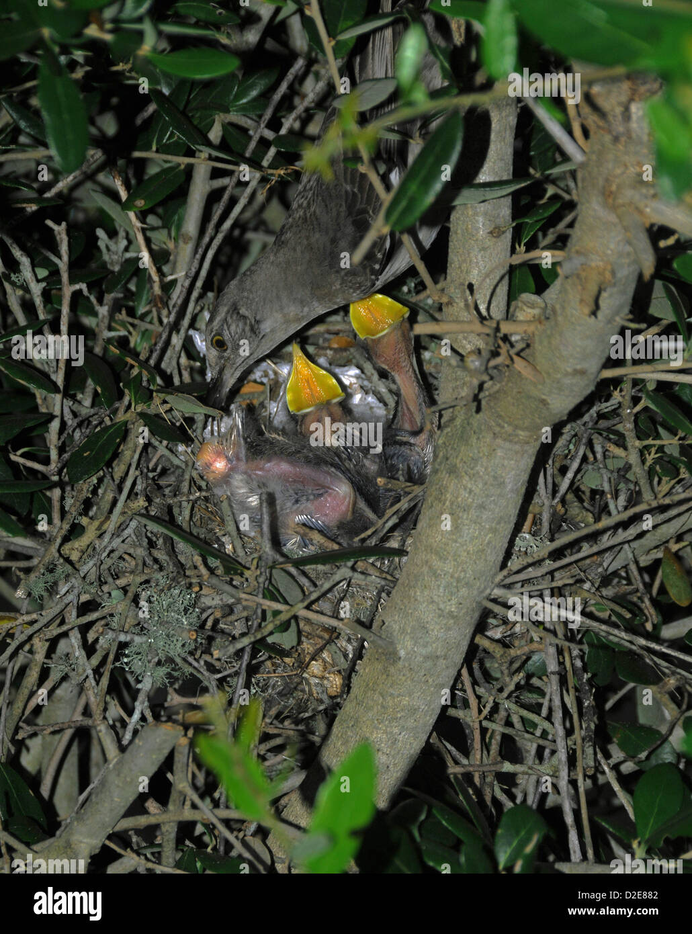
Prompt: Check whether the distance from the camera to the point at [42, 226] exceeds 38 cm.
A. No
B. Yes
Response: B. Yes

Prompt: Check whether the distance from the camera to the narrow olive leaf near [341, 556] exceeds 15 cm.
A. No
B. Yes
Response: B. Yes

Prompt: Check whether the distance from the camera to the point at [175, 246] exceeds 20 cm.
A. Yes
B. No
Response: A. Yes

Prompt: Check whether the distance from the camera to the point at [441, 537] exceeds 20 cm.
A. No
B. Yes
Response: B. Yes

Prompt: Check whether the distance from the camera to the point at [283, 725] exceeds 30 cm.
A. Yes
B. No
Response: A. Yes

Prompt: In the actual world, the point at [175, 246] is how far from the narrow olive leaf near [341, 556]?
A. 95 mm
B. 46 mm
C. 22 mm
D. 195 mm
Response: D. 195 mm

